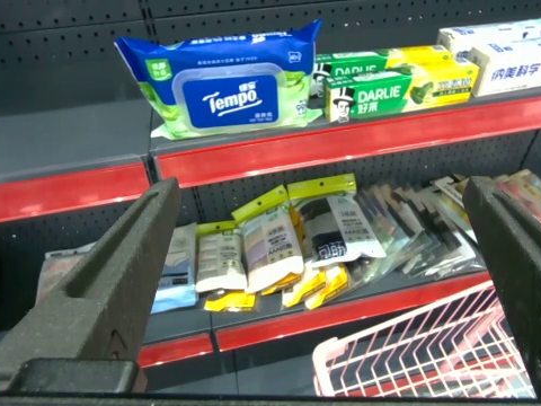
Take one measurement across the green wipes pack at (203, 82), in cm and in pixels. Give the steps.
True size: about 17.8 cm
Edge pixels: (140, 88), (310, 73)
Size in pixels = sqrt((310 - 140)^2 + (88 - 73)^2) = 171 px
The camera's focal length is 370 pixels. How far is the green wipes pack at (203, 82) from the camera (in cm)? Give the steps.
Depth = focal length * true size / size in pixels = 370 * 17.8 / 171 = 38.5 cm
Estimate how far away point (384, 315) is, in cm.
96.1
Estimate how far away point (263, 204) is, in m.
0.846
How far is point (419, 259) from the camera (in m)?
0.943
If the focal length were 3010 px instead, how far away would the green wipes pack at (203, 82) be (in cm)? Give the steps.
Depth = focal length * true size / size in pixels = 3010 * 17.8 / 171 = 313.3 cm
